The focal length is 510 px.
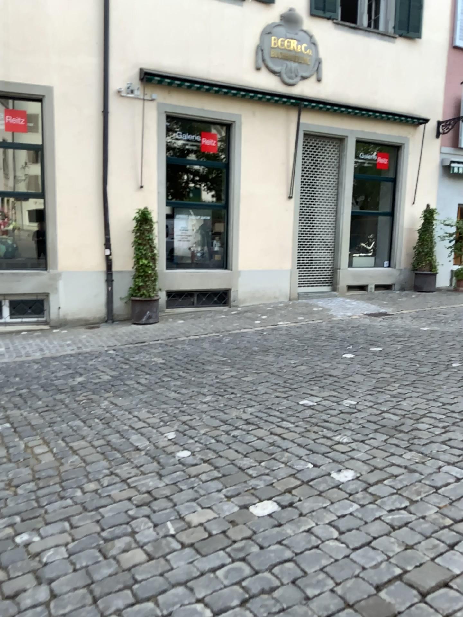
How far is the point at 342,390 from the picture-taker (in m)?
4.75

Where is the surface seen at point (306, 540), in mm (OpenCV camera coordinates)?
(343, 1086, 2375)

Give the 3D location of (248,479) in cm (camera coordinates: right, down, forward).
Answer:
(9, 103, 303)

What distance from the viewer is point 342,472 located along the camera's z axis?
9.98ft

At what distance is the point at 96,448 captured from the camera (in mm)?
3711

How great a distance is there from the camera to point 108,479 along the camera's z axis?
10.4 ft

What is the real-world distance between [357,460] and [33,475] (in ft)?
6.81

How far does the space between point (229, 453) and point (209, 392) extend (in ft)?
5.00

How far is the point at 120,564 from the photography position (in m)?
2.29

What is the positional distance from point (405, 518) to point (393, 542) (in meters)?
0.23

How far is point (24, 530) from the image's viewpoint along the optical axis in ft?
8.59

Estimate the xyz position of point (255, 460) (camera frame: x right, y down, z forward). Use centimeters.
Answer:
(15, 100, 331)

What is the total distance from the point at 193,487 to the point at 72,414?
6.38 feet

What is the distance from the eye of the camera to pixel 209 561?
226 centimetres

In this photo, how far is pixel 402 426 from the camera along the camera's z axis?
375cm

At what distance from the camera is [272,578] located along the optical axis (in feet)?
6.97
